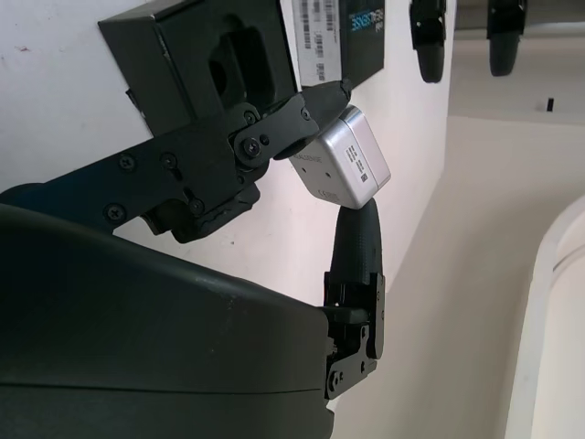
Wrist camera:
Need depth of the spot at (x=53, y=126) from the camera. Answer in a sentence. -> The distance between the lens and the spot at (x=53, y=126) is 14.7 centimetres.
Is it the case that the spot at (x=430, y=23) is closer to the camera than the spot at (x=508, y=224)? -> Yes
Which of these two is further from the camera: the spot at (x=171, y=319), the spot at (x=274, y=18)? Answer in a sentence. -> Of the spot at (x=171, y=319) and the spot at (x=274, y=18), the one sitting further away is the spot at (x=274, y=18).
distance from camera to the spot at (x=233, y=79)? Answer in a sentence. -> From the viewpoint of this photo, the spot at (x=233, y=79) is 18.0 centimetres away.
